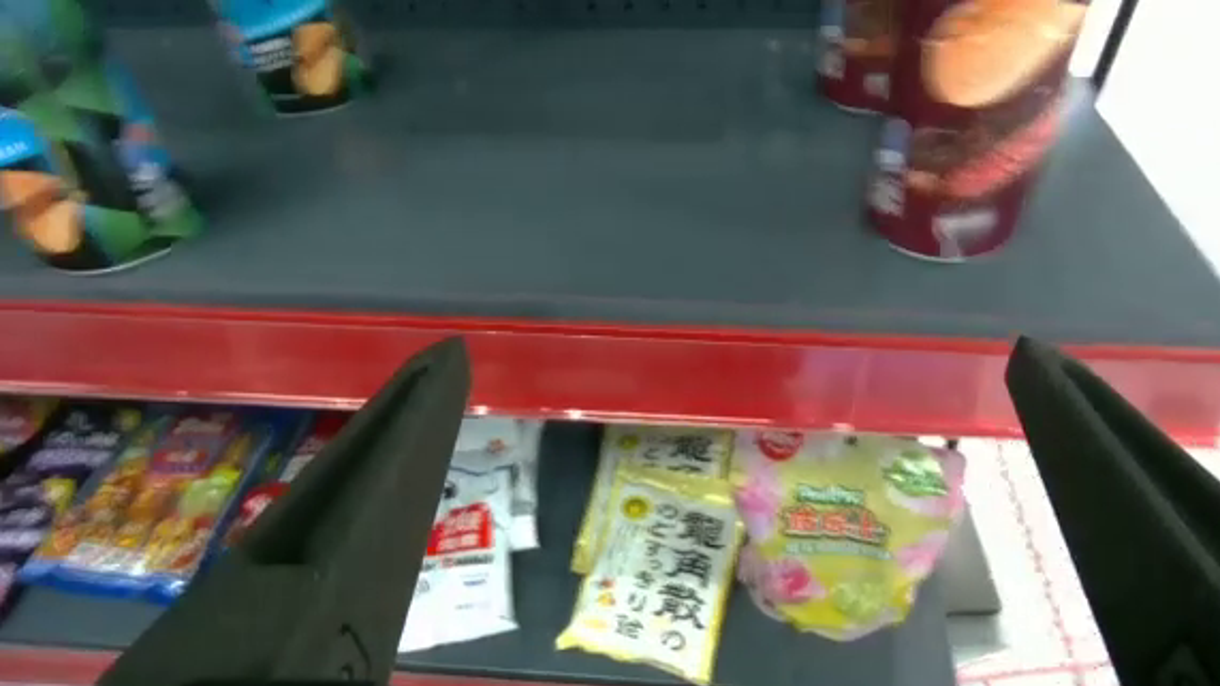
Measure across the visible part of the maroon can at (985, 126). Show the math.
Real size ≈ 5.8 cm
Edge pixels: (892, 109), (1054, 140)
Size in pixels = √((1054 − 892)² + (140 − 109)²) = 165 px
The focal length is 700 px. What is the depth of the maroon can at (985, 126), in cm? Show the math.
Depth = focal length × real size ÷ size in pixels = 700 × 5.8 ÷ 165 = 24.6 cm
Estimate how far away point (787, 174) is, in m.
0.34
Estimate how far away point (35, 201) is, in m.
0.27
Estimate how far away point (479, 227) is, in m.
0.32
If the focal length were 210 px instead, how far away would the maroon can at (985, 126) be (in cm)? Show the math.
Depth = focal length × real size ÷ size in pixels = 210 × 5.8 ÷ 165 = 7.4 cm
